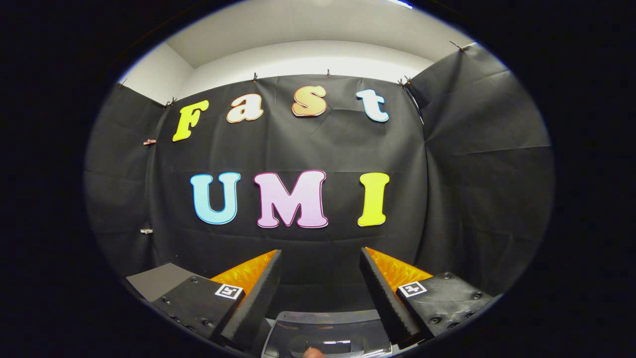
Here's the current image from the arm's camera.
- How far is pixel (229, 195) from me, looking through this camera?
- 77.3 centimeters.
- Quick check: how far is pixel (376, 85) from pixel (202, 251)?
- 168.0 centimeters.
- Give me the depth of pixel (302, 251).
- 76.3 centimeters.
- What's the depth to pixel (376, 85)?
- 85.1 centimeters.
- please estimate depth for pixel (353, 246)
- 77.4 centimeters.
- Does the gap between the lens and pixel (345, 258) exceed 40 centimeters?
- Yes.
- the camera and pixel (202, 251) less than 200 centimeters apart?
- Yes.
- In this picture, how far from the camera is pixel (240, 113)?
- 81.8 centimeters.
